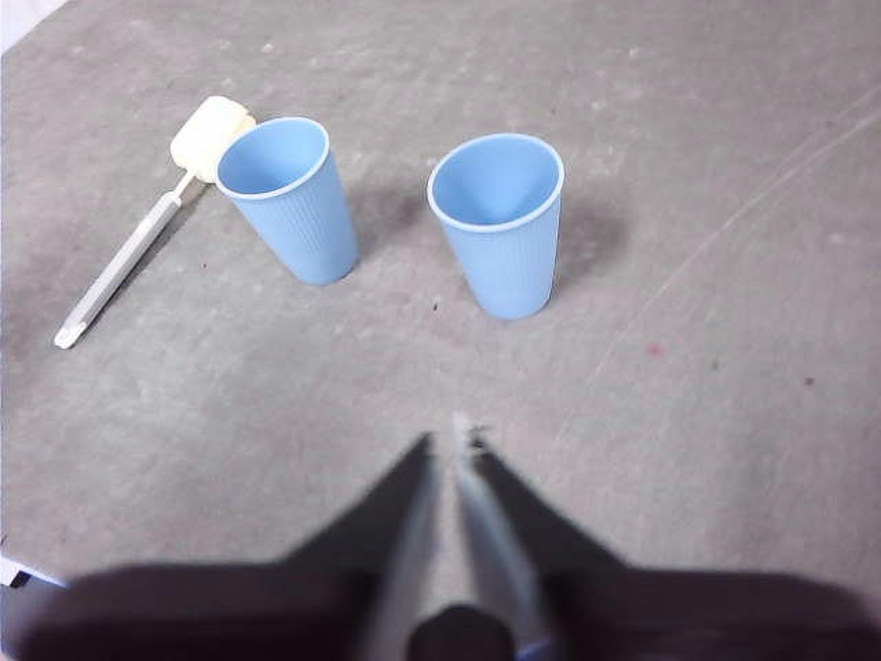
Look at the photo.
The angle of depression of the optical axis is 53°.
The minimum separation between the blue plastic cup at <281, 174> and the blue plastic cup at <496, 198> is 76 millimeters.
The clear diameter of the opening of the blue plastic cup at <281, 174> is 75 millimeters.
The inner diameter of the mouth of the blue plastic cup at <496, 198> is 75 millimeters.
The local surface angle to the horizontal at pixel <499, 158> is 83°.
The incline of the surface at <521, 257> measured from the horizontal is 83°.
